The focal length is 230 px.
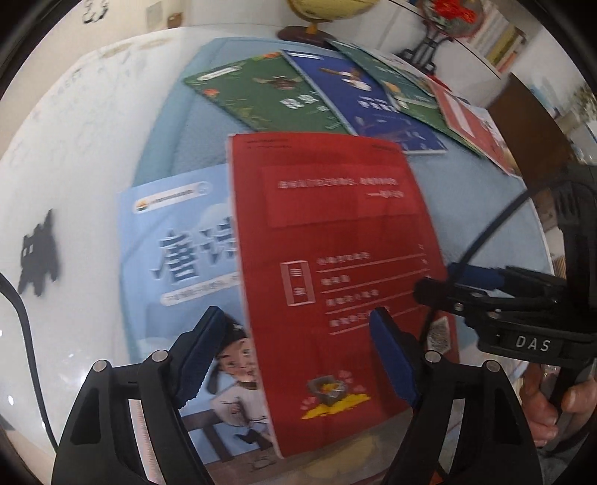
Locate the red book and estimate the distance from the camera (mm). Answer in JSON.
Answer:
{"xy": [335, 269], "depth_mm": 138}

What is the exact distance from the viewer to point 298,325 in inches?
4.82

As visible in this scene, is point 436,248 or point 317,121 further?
point 317,121

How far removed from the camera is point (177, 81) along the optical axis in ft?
0.62

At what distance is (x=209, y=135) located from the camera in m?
0.17

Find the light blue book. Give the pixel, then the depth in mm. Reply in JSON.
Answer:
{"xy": [175, 261], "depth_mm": 122}

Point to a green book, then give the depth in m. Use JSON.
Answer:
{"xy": [261, 97], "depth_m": 0.191}

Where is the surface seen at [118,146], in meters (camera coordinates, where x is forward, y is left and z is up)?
(0.151, 0.167, 0.097)

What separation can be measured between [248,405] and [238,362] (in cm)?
2.7

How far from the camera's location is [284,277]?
0.423 feet

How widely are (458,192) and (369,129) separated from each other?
0.14 meters

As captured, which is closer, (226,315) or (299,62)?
(226,315)

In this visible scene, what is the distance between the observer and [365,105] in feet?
0.73

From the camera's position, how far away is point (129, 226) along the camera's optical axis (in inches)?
4.71

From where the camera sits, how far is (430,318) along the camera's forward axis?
0.15 metres

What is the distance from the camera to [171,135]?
160mm

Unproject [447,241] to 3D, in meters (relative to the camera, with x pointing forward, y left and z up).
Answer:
(0.190, -0.148, 0.007)

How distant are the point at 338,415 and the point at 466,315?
0.311 feet

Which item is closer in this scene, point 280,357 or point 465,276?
point 280,357

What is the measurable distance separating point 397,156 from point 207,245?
18.0cm
